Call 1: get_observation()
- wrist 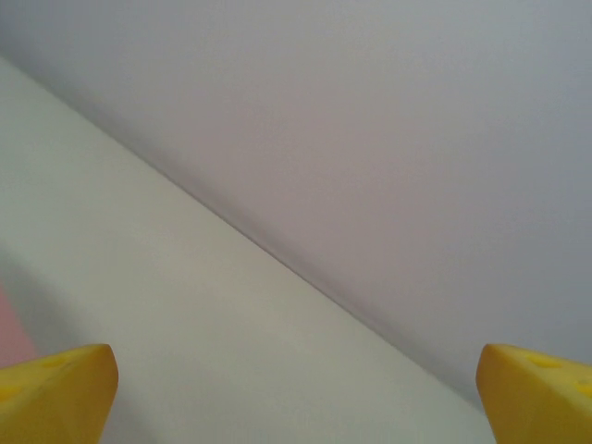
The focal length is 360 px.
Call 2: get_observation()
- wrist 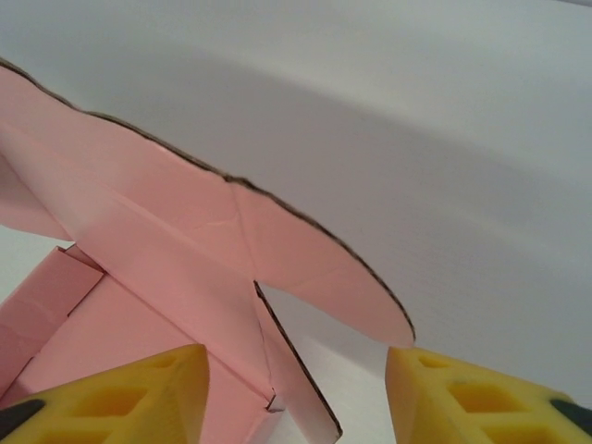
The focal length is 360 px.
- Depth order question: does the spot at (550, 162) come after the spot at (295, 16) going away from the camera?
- No
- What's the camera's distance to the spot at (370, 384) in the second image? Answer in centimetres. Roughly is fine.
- The spot at (370, 384) in the second image sits about 19 cm away.
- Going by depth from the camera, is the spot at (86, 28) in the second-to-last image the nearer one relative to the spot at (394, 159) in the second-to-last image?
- No
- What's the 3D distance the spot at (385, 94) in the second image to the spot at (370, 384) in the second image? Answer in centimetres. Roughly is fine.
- Looks like 20 cm.
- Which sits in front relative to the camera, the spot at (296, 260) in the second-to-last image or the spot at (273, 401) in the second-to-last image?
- It looks like the spot at (273, 401) in the second-to-last image is nearer.
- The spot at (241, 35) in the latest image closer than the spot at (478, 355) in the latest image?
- No
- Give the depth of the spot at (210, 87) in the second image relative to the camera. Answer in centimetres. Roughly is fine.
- Roughly 30 cm.
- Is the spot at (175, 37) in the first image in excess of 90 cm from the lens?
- No
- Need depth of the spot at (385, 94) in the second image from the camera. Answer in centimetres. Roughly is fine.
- The spot at (385, 94) in the second image sits about 27 cm away.
